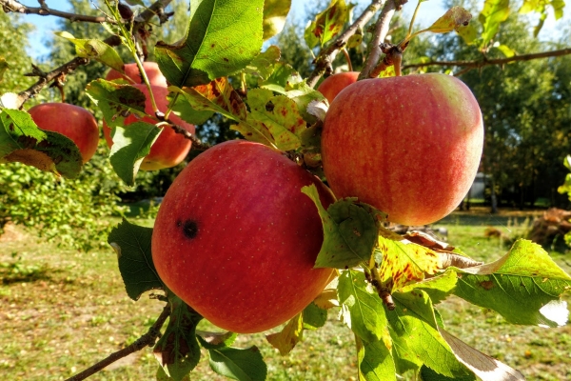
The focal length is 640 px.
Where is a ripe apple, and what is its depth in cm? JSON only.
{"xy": [241, 237], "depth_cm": 26.0}
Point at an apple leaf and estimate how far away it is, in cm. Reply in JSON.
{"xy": [423, 332], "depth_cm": 29.4}
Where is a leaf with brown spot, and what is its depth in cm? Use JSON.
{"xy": [403, 261], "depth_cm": 25.1}
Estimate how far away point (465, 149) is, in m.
0.261
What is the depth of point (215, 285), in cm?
26.8
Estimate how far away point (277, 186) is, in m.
0.267
